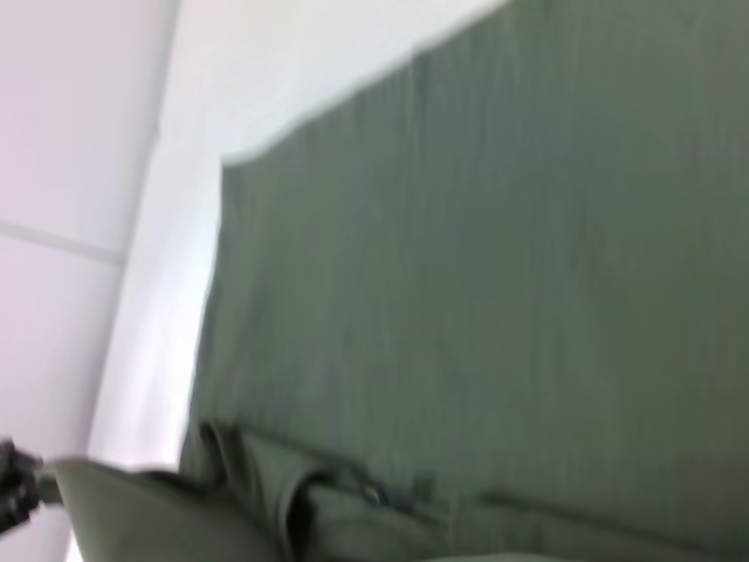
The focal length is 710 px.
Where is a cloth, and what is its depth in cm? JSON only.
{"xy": [480, 293], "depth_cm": 35.9}
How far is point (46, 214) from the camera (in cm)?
85.6
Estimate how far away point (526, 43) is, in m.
0.374
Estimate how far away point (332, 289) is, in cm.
47.0
